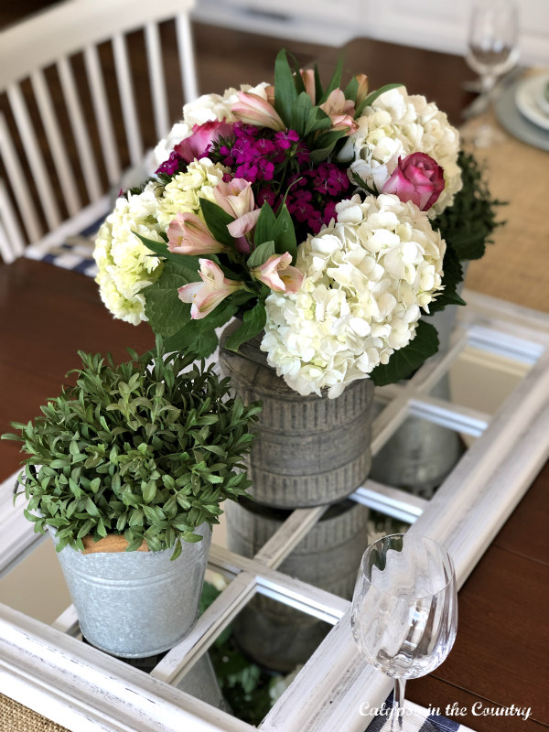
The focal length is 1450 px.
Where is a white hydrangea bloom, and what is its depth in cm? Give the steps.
Pixel: (354, 294)
Edges: (288, 383), (418, 209)
Size in pixels = √((418 − 288)² + (383 − 209)²) = 217 px
True size ≈ 17.7 cm
Distance from the camera = focal length × true size / size in pixels = 1450 × 17.7 / 217 = 118.3 cm
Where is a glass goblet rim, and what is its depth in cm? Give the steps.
Pixel: (414, 536)
Edges: (360, 560), (454, 568)
Size in pixels = √((454 − 360)² + (568 − 560)²) = 94 px
True size ≈ 7.5 cm
Distance from the camera = focal length × true size / size in pixels = 1450 × 7.5 / 94 = 115.7 cm
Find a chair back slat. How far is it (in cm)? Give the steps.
Pixel: (56, 143)
Edges: (36, 71), (74, 214)
Size in pixels = √((74 − 36)² + (214 − 71)²) = 148 px
True size ≈ 21.9 cm
Distance from the camera = focal length × true size / size in pixels = 1450 × 21.9 / 148 = 214.6 cm
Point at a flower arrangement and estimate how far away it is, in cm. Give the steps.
Pixel: (296, 229)
Edges: (95, 256), (488, 199)
Size in pixels = √((488 − 95)² + (256 − 199)²) = 397 px
True size ≈ 33.4 cm
Distance from the camera = focal length × true size / size in pixels = 1450 × 33.4 / 397 = 122.0 cm
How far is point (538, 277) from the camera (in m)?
1.771
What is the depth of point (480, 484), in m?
1.398
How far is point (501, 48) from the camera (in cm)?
207.9
